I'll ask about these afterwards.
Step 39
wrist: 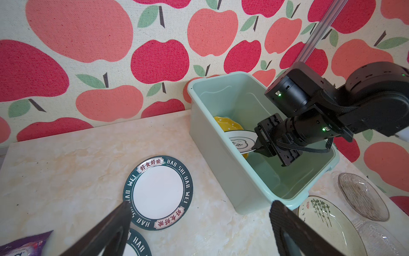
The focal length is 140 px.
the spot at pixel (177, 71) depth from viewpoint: 20 inches
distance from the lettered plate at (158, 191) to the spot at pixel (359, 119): 17 inches
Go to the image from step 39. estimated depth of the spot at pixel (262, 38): 23 inches
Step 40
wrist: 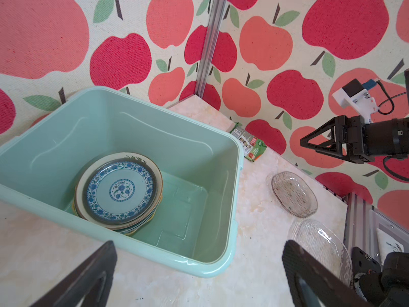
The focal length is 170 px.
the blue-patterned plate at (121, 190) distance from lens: 15 inches
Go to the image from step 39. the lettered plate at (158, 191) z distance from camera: 16 inches
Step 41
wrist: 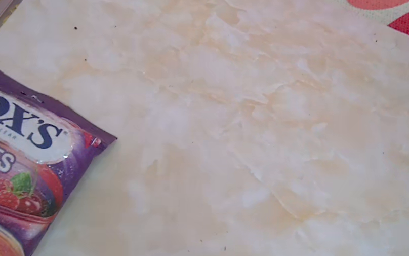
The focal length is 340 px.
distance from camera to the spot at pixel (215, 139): 11 inches
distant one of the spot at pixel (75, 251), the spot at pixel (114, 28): the spot at pixel (114, 28)
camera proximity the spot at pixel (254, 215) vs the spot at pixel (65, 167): the spot at pixel (65, 167)
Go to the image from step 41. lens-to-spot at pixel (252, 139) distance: 11 inches
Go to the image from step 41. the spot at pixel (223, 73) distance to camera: 12 inches
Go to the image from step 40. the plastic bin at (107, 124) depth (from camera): 16 inches
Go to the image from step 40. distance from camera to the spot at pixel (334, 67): 20 inches
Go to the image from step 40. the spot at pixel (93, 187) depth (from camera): 15 inches
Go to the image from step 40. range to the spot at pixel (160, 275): 14 inches
